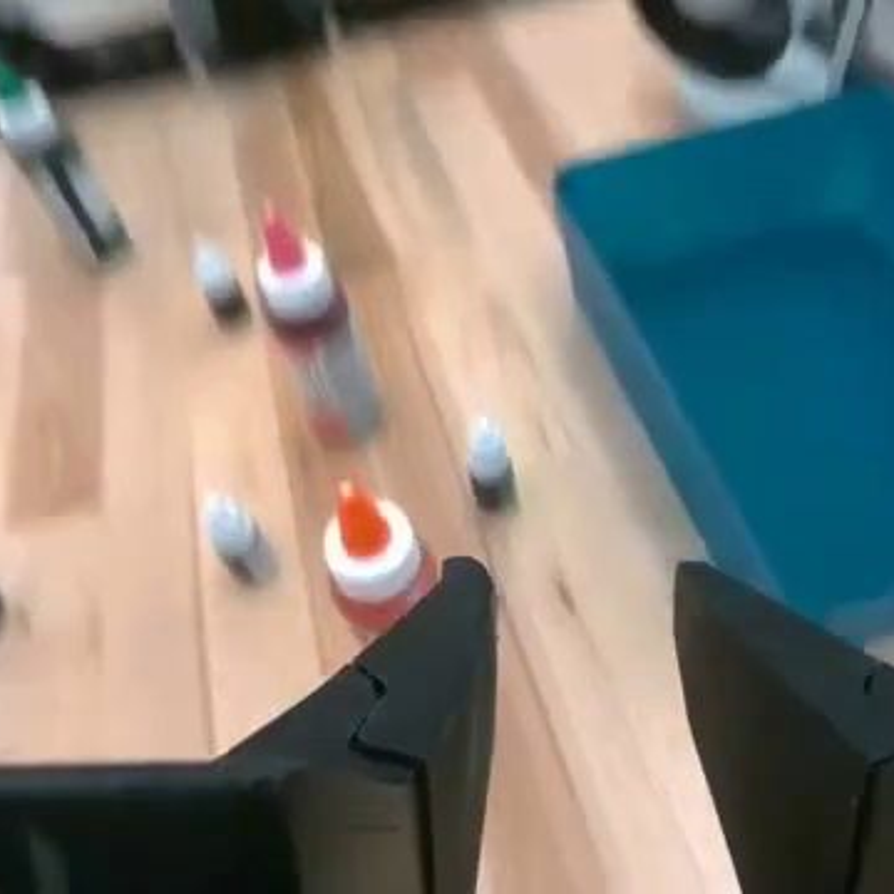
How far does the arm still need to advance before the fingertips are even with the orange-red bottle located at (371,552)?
11.7 cm
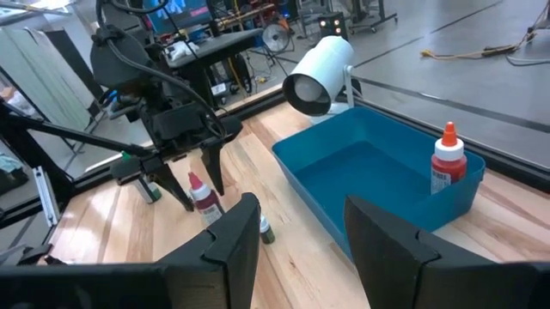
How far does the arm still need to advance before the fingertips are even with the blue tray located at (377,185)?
29.0 cm
